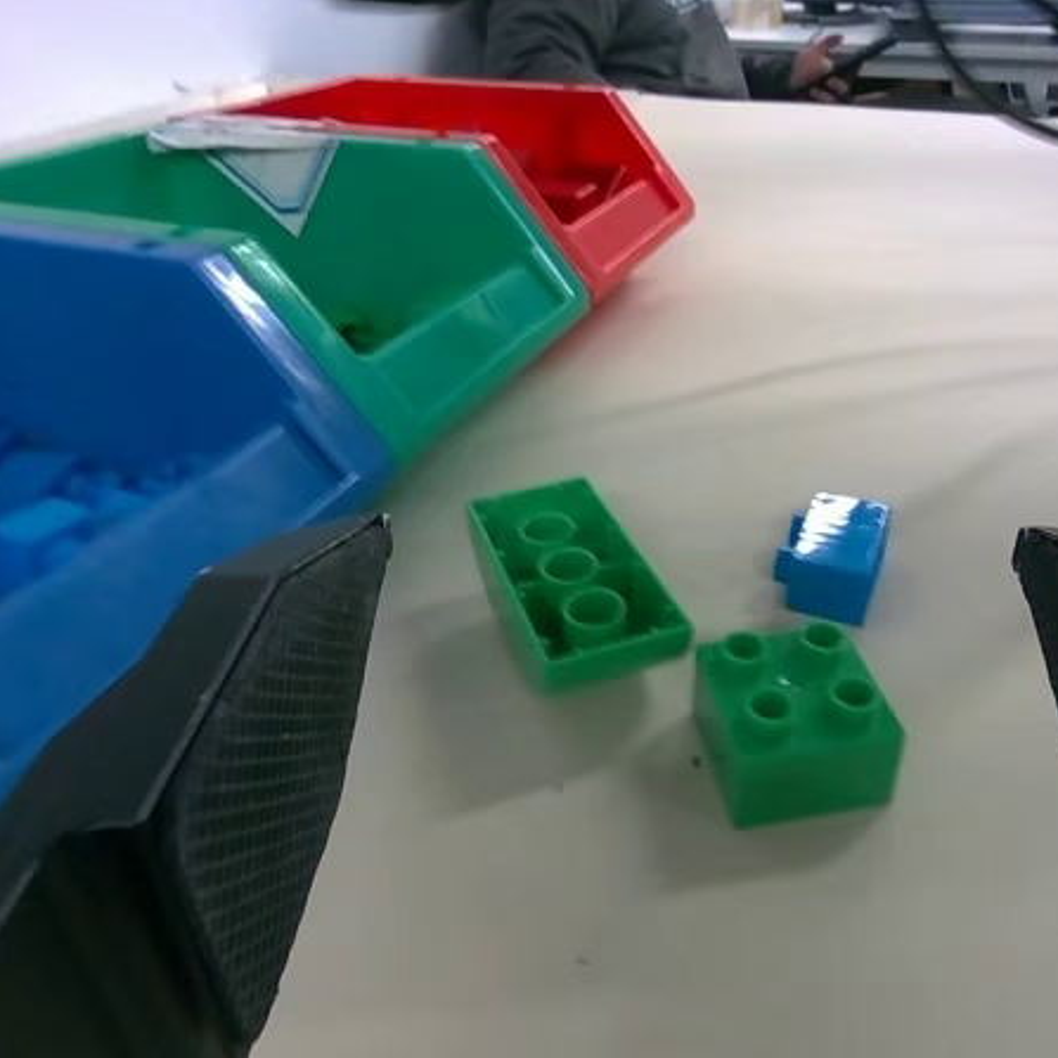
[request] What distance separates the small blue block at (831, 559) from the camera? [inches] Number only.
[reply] 8.7
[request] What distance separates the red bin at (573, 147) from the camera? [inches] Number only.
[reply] 16.9
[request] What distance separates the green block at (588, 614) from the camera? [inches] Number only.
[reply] 7.8
